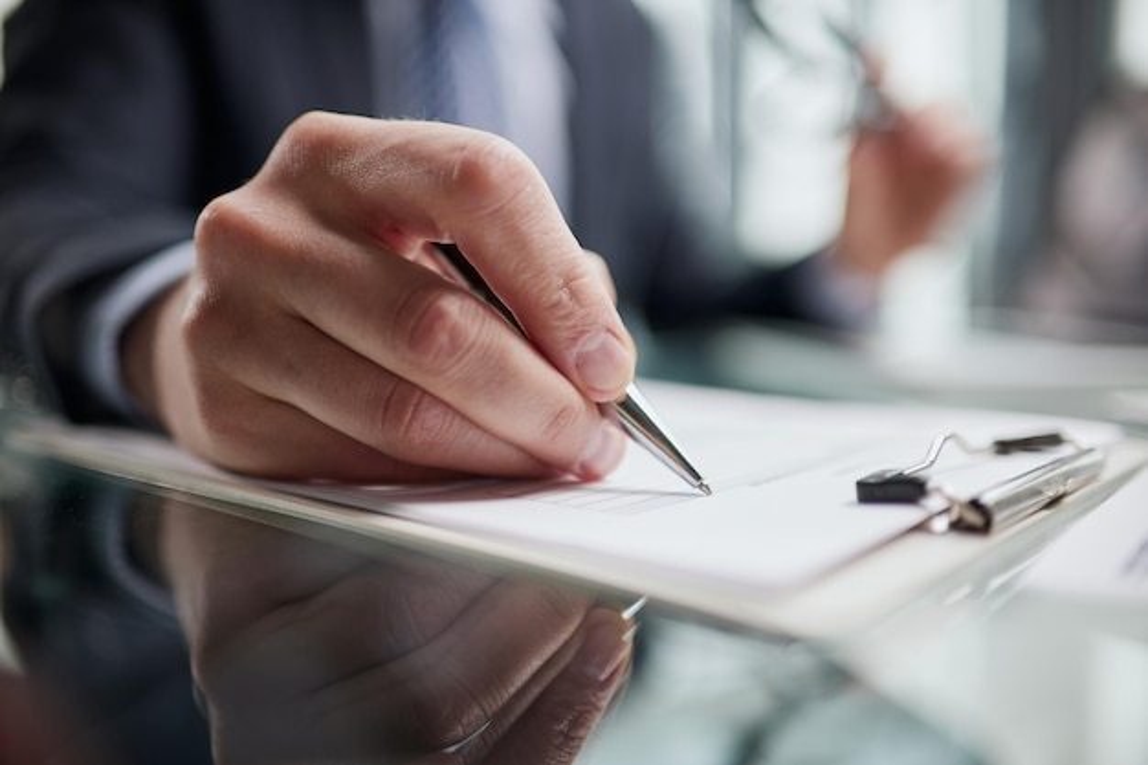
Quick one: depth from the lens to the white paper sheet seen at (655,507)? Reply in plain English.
The picture puts the white paper sheet seen at (655,507) at a depth of 40.3 cm.
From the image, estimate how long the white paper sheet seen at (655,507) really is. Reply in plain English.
The estimated length of the white paper sheet seen at (655,507) is 29.0 cm.
